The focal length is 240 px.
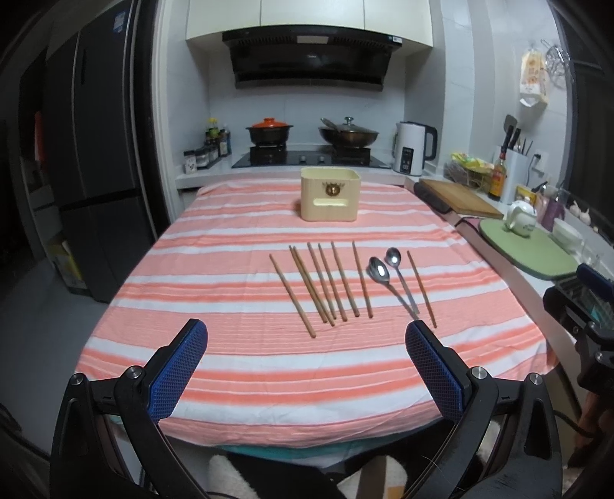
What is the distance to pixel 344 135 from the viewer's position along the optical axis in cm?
102.1

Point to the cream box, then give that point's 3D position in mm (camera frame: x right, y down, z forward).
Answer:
[331, 193], at (70, -159, 611)

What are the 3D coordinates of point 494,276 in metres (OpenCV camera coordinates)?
(0.439, 0.053, 0.419)

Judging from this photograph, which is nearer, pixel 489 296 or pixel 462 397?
pixel 462 397

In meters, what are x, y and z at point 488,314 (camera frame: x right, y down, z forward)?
(0.349, 0.115, 0.339)

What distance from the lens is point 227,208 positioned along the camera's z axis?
73.7 centimetres

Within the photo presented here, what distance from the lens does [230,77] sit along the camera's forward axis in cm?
112.2

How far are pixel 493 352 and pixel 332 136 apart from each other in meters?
1.091

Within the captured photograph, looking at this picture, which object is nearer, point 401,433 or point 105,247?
point 401,433

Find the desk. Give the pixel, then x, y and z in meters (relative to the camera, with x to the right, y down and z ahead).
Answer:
(238, 369), at (-0.088, 0.153, 0.280)

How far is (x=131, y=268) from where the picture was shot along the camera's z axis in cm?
108.2

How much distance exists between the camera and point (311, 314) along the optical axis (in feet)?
1.216

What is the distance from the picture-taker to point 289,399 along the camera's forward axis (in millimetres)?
245

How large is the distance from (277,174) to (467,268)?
77.0 centimetres

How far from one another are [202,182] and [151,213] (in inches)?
11.47

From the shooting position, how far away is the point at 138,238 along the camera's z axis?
0.985m

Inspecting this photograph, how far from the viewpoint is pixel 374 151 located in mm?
1426

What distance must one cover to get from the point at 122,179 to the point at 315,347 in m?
1.114

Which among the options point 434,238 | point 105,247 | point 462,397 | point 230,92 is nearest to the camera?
point 462,397
